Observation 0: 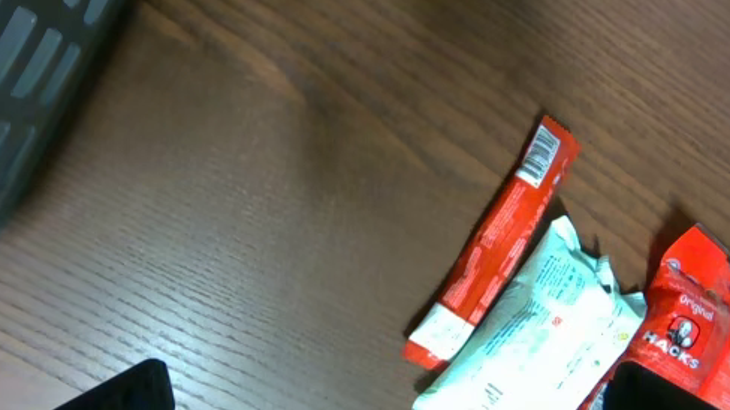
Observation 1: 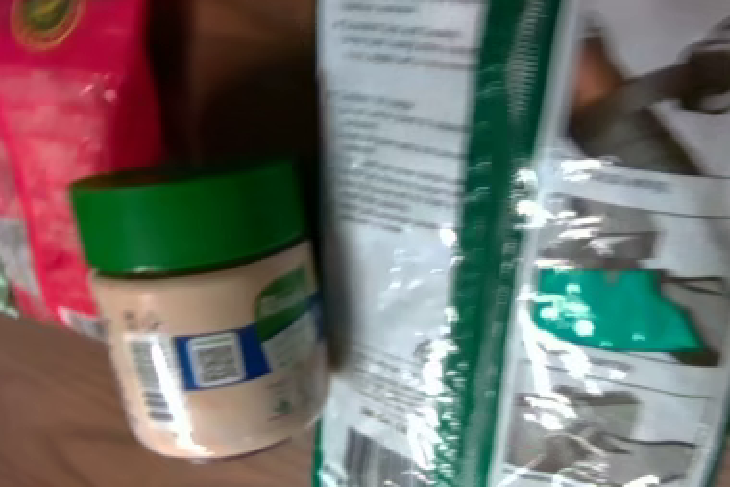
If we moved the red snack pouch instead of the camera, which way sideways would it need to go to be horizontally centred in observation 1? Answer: right
